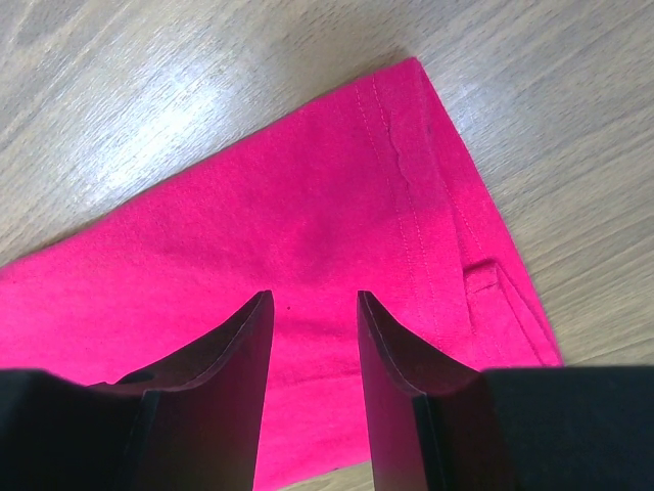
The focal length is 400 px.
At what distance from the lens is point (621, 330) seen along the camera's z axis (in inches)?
8.17

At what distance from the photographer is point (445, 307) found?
19.5cm

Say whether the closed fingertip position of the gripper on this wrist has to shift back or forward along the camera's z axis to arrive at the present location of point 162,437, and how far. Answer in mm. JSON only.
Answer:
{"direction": "back", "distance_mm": 94}

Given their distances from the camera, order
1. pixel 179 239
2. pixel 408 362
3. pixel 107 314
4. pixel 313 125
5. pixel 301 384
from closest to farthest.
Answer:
pixel 408 362
pixel 313 125
pixel 179 239
pixel 107 314
pixel 301 384

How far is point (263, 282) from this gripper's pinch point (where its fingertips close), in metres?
0.050

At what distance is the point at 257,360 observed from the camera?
0.378 ft

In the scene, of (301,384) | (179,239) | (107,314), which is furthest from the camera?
(301,384)

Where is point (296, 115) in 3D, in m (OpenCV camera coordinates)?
(-0.013, -0.051, 0.154)

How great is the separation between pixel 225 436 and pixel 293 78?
0.121 m

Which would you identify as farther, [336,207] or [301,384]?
[301,384]

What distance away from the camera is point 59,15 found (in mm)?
139

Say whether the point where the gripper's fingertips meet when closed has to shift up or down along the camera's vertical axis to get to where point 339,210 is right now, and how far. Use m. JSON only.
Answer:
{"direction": "up", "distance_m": 0.036}

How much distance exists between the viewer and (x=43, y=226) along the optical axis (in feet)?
0.595

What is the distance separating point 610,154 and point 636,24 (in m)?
0.047

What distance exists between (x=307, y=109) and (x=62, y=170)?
107mm

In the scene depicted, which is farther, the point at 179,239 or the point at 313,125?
the point at 179,239

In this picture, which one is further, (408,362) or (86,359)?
(86,359)

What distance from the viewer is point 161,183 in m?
0.169

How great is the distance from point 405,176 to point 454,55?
4.7 centimetres

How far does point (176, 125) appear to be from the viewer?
158mm

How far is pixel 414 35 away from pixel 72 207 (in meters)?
0.159

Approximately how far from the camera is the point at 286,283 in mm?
192

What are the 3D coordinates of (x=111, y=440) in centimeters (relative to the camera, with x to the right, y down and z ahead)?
(-2.6, 2.3, 4.7)

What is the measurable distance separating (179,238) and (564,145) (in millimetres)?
167

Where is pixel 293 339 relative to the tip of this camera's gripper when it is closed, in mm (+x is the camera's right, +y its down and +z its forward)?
(-13, 28, 59)

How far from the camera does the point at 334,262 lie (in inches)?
7.32

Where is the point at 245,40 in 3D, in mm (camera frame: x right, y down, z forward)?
(-30, -74, 142)
